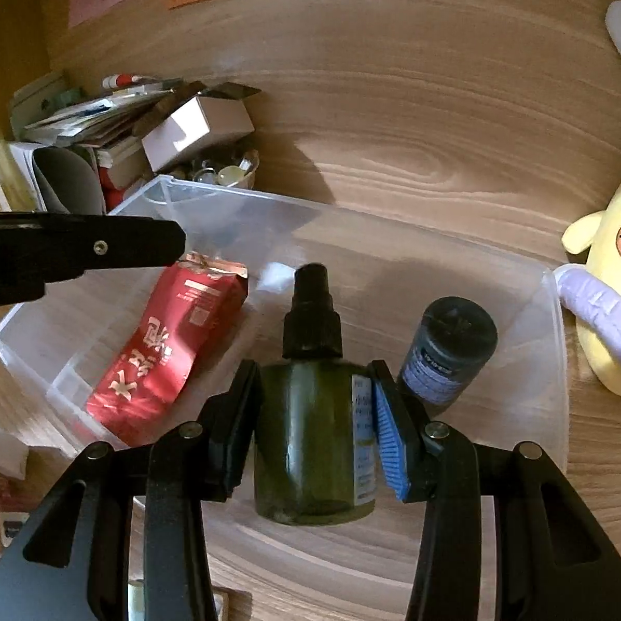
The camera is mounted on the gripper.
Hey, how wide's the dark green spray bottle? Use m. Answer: 0.034m.
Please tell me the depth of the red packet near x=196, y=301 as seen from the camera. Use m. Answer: 0.187m.
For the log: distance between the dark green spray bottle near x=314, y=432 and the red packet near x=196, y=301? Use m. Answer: 0.128m.
